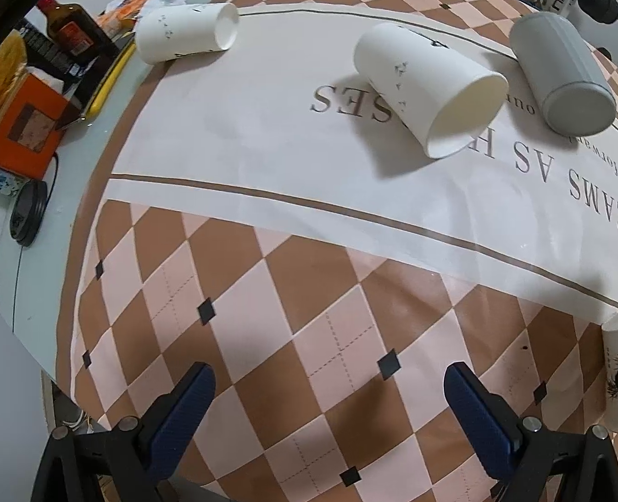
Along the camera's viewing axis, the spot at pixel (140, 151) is 0.259 metres out.
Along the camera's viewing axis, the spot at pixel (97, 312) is 0.226 metres out.
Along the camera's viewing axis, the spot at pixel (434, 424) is 0.156 metres out.
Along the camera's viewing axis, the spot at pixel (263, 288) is 0.200 metres out.
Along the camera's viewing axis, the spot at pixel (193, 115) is 0.257 metres out.
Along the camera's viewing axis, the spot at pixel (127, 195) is 0.247 metres out.
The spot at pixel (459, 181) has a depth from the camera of 0.196 metres.
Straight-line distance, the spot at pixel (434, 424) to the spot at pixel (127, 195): 0.349 metres.
